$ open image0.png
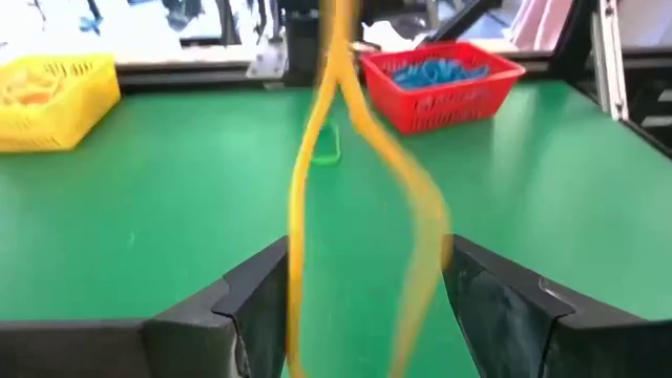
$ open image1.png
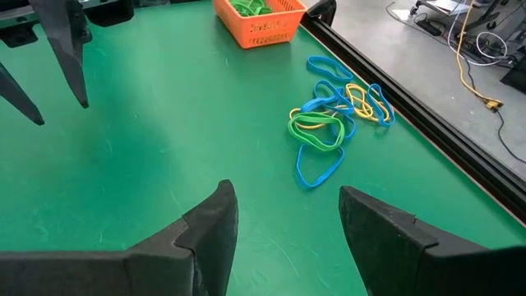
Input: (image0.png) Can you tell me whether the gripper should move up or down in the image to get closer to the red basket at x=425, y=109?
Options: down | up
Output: up
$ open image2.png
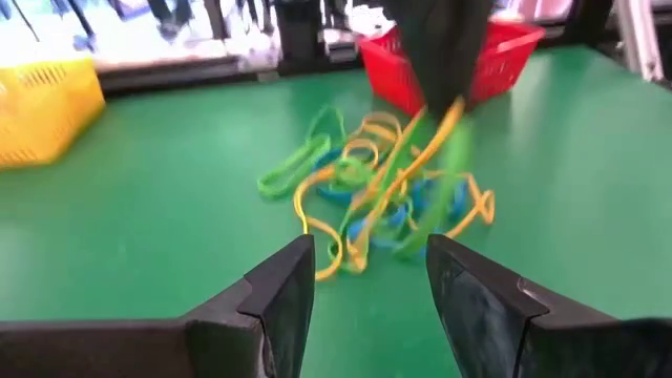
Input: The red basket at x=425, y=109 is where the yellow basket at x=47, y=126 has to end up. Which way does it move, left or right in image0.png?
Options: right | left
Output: right
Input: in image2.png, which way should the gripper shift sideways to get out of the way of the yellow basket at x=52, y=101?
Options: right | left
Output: right
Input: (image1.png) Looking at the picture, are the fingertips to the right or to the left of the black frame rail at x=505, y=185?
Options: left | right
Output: left
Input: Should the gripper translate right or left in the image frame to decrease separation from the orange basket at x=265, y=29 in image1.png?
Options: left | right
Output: left
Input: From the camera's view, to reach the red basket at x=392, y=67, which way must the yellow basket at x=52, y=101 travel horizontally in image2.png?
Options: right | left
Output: right
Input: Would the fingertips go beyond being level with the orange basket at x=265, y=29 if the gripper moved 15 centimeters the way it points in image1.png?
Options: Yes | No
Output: No
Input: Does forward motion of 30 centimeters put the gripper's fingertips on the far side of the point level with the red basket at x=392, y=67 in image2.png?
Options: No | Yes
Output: Yes
